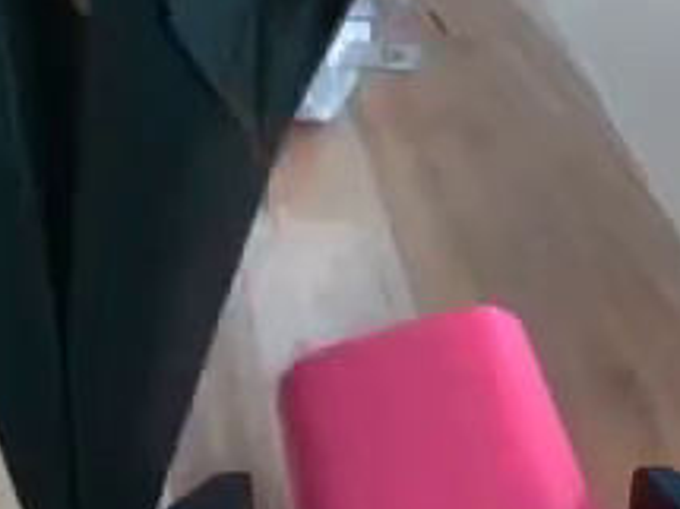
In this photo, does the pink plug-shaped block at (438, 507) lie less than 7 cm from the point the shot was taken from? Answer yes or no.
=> No.
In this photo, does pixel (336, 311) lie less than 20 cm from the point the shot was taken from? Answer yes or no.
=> Yes.
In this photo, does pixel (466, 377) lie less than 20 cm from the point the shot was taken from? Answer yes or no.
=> Yes.
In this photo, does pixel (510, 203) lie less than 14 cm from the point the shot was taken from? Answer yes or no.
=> No.
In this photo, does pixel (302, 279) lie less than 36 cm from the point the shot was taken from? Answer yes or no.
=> Yes.
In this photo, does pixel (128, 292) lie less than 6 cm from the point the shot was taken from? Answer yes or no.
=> No.
